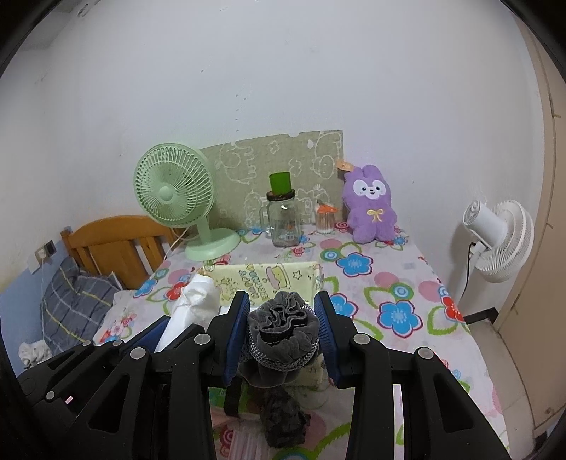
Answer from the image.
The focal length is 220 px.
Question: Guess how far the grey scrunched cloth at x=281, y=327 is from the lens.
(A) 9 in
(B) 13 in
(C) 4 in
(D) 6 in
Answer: C

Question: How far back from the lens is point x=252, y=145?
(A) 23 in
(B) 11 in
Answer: A

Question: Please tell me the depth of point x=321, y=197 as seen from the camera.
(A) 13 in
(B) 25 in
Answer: B

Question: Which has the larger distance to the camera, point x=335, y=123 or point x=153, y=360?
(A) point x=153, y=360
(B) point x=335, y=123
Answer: B

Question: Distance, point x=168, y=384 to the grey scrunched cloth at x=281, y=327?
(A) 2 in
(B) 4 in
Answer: A

